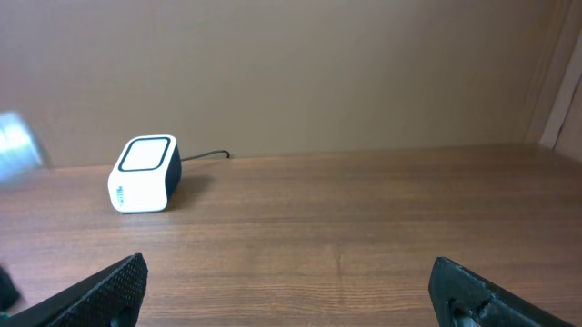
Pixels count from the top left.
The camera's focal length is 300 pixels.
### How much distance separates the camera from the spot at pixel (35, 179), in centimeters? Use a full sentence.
Seen from the camera, the spot at pixel (35, 179) lies at a depth of 60.2 centimeters.

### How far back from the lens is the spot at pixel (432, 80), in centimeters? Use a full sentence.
The estimated depth of the spot at pixel (432, 80) from the camera is 57.8 centimeters.

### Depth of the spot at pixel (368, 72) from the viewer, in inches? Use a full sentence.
The spot at pixel (368, 72) has a depth from the camera of 22.5 inches.

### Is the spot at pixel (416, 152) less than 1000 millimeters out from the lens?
yes

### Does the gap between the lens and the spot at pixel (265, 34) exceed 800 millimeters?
no

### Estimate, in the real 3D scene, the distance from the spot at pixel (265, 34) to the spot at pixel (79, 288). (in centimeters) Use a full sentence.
The distance of the spot at pixel (265, 34) from the spot at pixel (79, 288) is about 53.9 centimeters.

